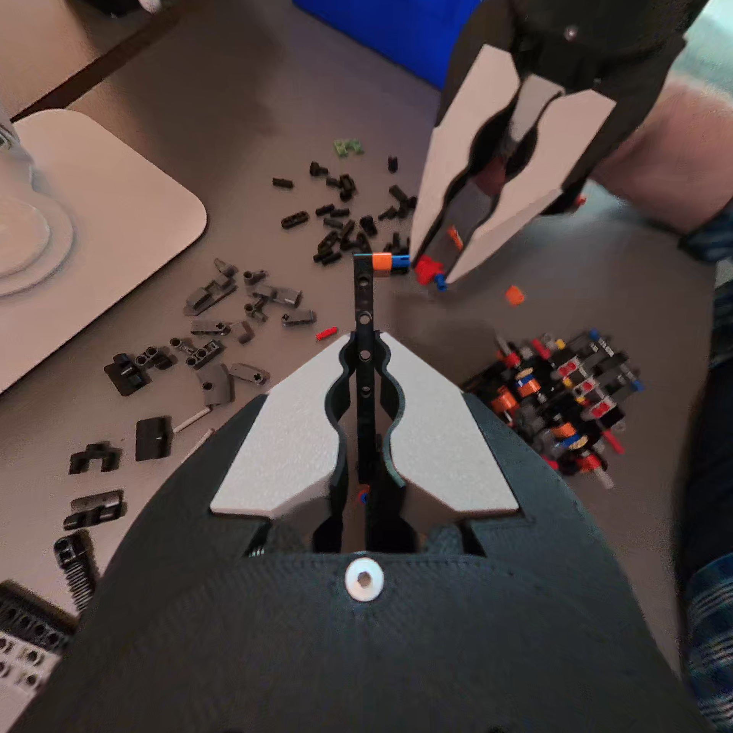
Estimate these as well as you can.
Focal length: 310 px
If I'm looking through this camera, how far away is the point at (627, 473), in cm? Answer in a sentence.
The camera is 22.6 cm from the point at (627, 473).
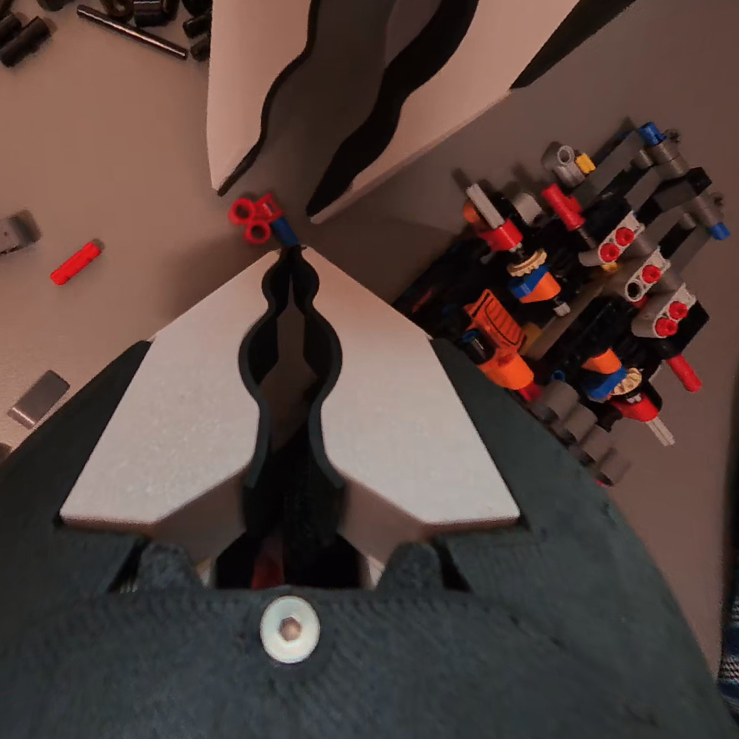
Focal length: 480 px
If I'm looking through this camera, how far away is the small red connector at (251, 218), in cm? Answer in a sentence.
The camera is 14.1 cm from the small red connector at (251, 218).
